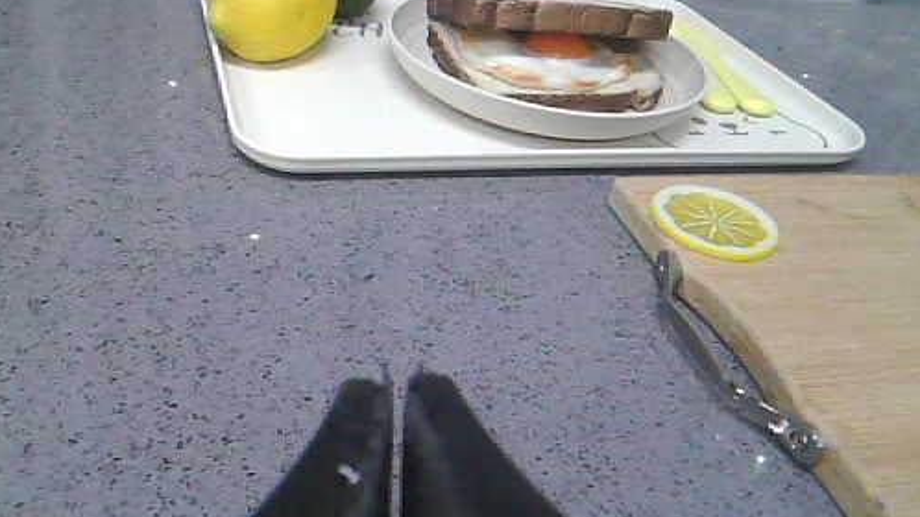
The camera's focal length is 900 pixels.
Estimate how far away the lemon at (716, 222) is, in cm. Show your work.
Real span ≈ 6.0 cm
Opposite edges: (651, 200), (778, 243)
Apparent span = sqrt((778 - 651)^2 + (243 - 200)^2) = 134 px
Depth = focal length * real span / apparent span = 900 * 6.0 / 134 = 40.3 cm
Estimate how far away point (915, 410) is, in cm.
33.8
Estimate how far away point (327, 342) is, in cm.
34.0
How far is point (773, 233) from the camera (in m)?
0.43
